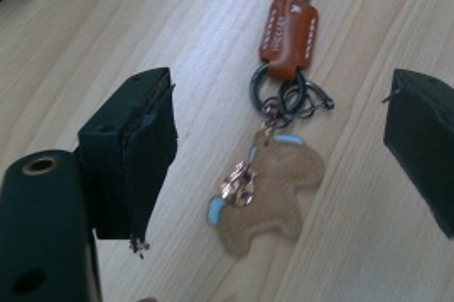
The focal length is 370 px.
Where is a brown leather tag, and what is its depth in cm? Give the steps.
Position in the image: (291, 26)
Opposite edges: (278, 79), (299, 2)
Apparent span = sqrt((299 - 278)^2 + (79 - 2)^2) = 80 px
Real span ≈ 4.0 cm
Depth = focal length * real span / apparent span = 370 * 4.0 / 80 = 18.5 cm
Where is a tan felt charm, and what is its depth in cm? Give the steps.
Position in the image: (286, 162)
Opposite edges: (244, 256), (298, 139)
Apparent span = sqrt((298 - 244)^2 + (256 - 139)^2) = 129 px
Real span ≈ 5.7 cm
Depth = focal length * real span / apparent span = 370 * 5.7 / 129 = 16.3 cm
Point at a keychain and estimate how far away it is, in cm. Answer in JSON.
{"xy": [254, 206], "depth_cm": 16.4}
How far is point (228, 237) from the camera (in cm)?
16.2
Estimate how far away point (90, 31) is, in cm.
18.7
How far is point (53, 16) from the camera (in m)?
0.188
